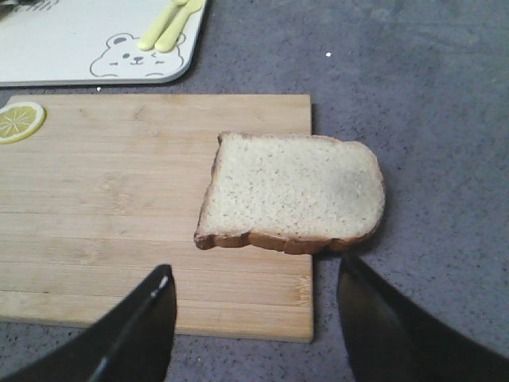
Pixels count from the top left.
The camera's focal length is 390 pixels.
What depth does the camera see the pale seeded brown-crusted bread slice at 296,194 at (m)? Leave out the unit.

0.306

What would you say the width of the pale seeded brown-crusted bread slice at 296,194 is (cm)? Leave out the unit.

13.7

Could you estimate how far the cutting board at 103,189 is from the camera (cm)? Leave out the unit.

34.6

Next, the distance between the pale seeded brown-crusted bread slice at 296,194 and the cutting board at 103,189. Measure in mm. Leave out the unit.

170

